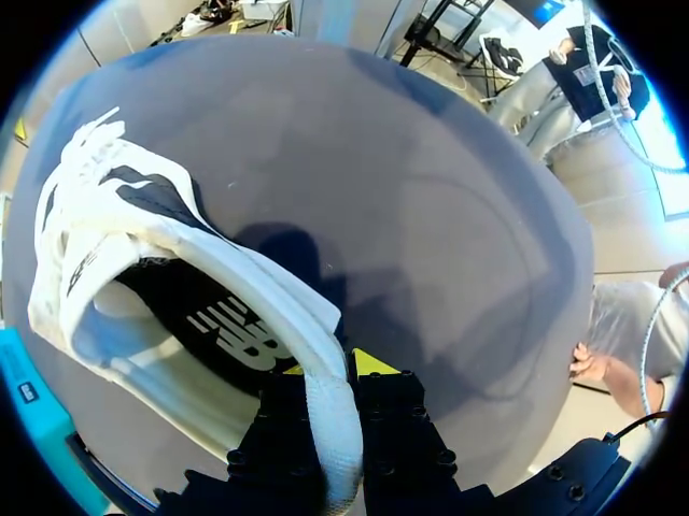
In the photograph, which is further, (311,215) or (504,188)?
(504,188)

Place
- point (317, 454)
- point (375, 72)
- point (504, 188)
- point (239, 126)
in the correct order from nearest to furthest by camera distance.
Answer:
point (317, 454)
point (239, 126)
point (375, 72)
point (504, 188)

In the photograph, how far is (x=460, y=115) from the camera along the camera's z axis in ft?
0.716

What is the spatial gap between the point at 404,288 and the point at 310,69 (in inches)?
9.97

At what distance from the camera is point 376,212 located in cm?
18.5

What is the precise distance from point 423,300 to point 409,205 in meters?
0.084

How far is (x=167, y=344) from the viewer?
13.0 cm

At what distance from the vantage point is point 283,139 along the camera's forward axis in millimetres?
173

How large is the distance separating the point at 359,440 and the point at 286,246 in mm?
140

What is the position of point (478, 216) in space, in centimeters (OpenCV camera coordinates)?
(14.5, -5.0, 20.9)

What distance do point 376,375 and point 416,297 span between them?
0.113m

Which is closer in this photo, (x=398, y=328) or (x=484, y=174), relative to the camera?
(x=398, y=328)

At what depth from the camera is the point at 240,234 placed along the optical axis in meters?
0.163

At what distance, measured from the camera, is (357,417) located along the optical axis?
0.216 feet

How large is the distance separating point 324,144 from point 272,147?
0.148 ft

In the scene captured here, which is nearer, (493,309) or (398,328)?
(398,328)

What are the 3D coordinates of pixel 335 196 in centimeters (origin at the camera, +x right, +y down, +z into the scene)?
(-0.6, -5.5, 17.9)

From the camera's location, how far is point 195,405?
134mm

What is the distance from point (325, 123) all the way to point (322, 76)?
0.239ft

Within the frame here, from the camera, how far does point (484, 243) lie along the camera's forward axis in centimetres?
20.8

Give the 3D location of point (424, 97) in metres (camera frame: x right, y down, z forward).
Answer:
(0.099, -0.202, 0.209)

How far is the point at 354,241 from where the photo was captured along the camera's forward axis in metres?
0.180

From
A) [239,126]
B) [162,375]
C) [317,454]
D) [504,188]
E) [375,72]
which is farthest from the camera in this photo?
[504,188]
